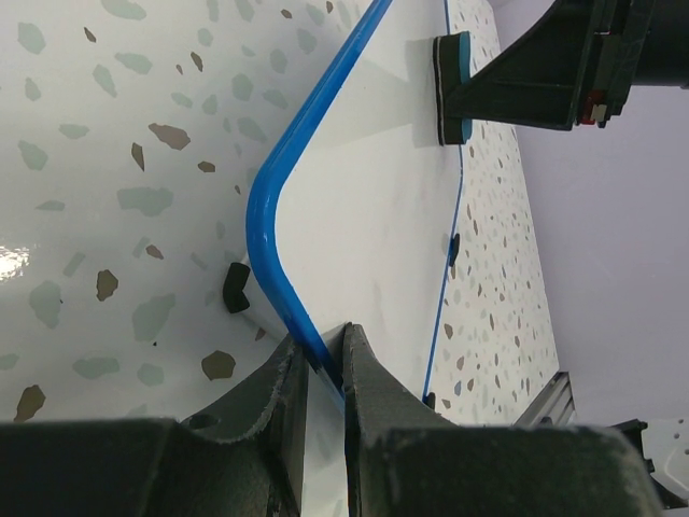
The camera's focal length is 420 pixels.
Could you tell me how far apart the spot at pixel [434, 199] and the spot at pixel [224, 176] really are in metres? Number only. 0.138
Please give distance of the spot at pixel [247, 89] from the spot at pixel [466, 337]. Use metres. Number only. 0.327
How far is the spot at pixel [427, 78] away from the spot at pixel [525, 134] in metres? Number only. 0.640
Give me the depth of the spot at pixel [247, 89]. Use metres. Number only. 0.249
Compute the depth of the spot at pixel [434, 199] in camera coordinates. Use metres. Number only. 0.284
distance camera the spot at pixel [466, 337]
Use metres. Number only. 0.446
